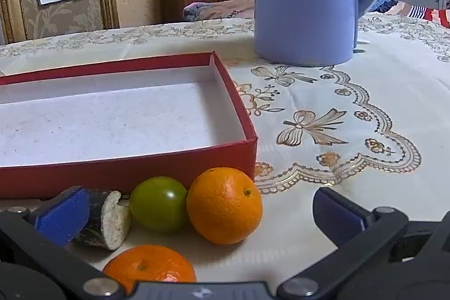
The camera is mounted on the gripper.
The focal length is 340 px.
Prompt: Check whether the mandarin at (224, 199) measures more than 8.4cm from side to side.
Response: no

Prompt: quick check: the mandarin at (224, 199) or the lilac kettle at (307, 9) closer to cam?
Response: the mandarin

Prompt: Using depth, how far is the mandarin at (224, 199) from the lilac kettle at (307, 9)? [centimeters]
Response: 32.1cm

